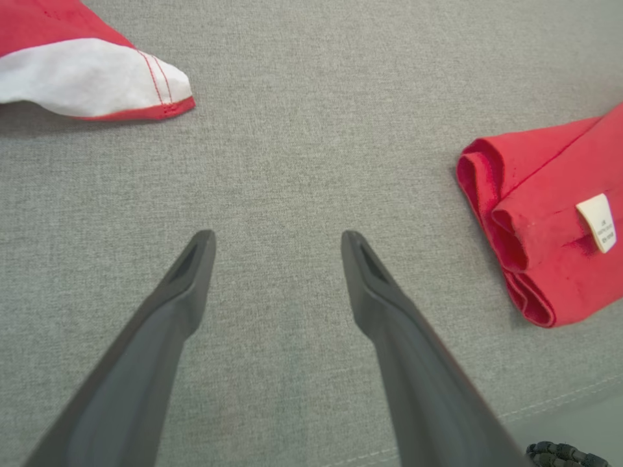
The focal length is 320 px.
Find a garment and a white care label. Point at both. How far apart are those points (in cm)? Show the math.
Garment: pixel (529, 172), depth ≈ 18.2 cm
White care label: pixel (596, 211), depth ≈ 17.8 cm
Difference across the image ≈ 4.6 cm
Depth difference = 18.2 - 17.8 = 0.4 cm
Total distance = sqrt(difference across the image^2 + depth difference^2) = sqrt(4.6^2 + 0.4^2) = 4.6 cm
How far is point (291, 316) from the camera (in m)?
0.159
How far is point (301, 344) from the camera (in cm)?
15.7
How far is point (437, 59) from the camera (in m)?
0.230
